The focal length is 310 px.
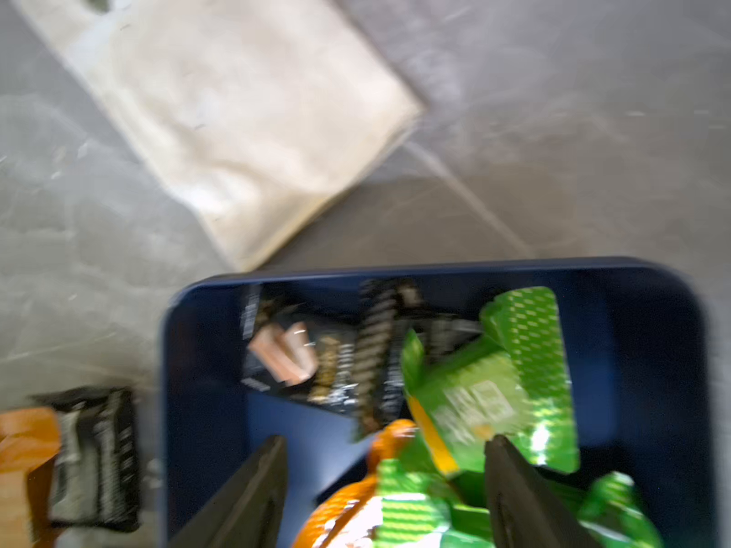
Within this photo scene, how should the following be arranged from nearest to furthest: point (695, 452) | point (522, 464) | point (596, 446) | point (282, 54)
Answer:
point (522, 464) → point (695, 452) → point (596, 446) → point (282, 54)

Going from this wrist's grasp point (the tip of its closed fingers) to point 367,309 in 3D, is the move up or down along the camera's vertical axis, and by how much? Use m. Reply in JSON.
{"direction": "up", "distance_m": 0.035}

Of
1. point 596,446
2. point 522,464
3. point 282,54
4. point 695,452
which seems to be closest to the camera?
point 522,464

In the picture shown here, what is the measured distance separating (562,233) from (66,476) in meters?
0.292

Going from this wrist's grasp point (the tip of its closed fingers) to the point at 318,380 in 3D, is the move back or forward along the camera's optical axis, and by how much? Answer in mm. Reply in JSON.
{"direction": "forward", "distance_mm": 52}

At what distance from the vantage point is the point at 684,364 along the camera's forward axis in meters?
0.097

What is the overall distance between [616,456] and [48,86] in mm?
379

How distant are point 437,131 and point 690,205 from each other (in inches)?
4.96

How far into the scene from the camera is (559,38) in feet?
0.504

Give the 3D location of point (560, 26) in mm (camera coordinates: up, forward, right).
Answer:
(118, 154, 100)

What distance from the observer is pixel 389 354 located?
0.142 metres

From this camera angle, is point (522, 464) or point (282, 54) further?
point (282, 54)

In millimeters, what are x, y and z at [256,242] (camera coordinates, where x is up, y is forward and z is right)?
(16, 170, -59)

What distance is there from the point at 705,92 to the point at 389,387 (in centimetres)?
20.1

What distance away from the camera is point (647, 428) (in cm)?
11.8

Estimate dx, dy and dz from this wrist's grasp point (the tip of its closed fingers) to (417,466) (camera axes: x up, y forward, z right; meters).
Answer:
(-0.026, 0.036, 0.017)

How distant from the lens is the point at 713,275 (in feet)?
0.450

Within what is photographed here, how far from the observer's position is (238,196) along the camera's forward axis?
0.172m

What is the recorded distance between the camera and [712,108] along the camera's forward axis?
140 millimetres

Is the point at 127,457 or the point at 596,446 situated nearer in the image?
the point at 596,446

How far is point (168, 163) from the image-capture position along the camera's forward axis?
0.180 m

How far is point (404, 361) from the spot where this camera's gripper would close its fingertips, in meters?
0.045

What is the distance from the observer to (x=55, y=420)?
18.4 cm

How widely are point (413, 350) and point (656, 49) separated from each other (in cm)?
18.2

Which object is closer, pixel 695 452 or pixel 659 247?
pixel 695 452

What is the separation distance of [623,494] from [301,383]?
0.460ft

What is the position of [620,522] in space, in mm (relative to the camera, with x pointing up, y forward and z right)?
(-88, 112, 97)
